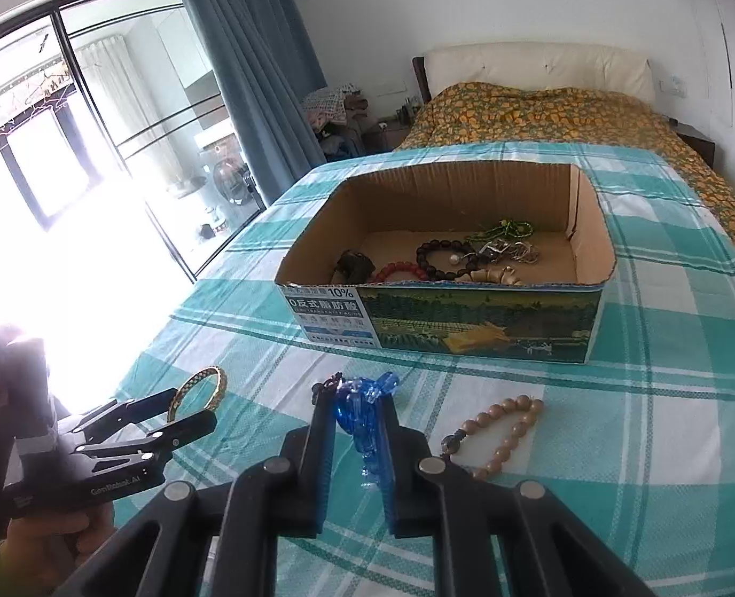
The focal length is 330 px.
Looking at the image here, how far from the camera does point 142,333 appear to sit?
214.6 cm

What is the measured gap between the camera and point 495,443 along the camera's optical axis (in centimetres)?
20.1

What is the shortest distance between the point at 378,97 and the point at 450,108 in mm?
779

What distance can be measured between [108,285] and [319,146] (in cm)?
198.9

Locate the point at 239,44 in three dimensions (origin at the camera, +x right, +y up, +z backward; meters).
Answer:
(-0.689, 1.444, -1.324)

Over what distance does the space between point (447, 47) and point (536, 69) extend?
24.47 inches

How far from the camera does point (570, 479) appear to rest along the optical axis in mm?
162

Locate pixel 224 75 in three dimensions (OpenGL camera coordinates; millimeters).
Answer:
(-762, 1246, -1372)

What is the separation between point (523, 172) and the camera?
314mm

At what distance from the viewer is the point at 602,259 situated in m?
0.207

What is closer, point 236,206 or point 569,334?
point 569,334

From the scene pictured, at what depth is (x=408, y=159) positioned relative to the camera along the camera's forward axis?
67.3 centimetres

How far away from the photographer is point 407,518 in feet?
0.193

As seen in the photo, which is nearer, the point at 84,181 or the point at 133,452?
the point at 133,452

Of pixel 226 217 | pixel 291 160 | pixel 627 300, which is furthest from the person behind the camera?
pixel 226 217

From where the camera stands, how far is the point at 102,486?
0.110 metres

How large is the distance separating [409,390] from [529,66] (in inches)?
88.24

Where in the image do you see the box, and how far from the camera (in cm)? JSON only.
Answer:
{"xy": [444, 314], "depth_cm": 23.7}
